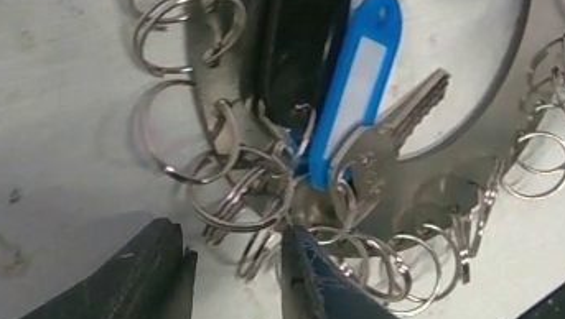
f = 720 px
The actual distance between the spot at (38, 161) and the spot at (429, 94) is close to 109 mm.
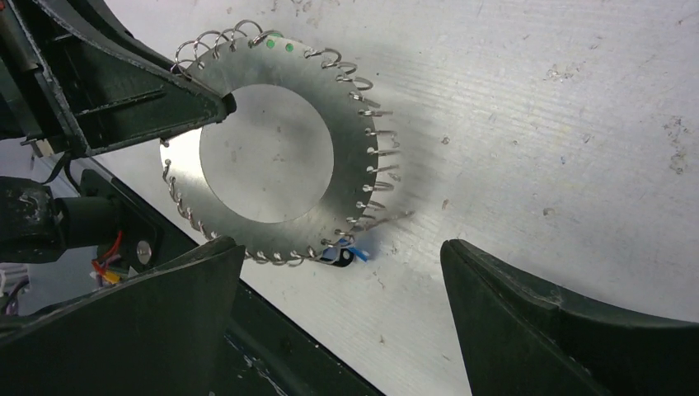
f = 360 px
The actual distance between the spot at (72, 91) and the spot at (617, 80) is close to 300 mm.
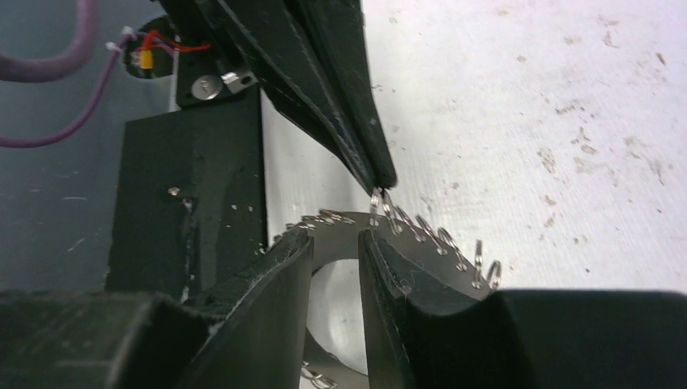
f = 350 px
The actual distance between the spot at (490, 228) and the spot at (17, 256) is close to 395 mm.
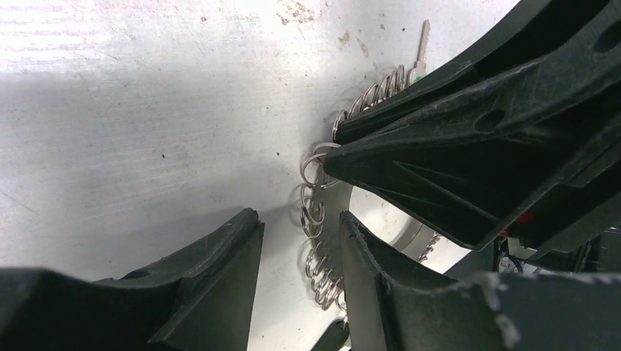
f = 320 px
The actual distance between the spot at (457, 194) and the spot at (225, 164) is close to 99 mm.
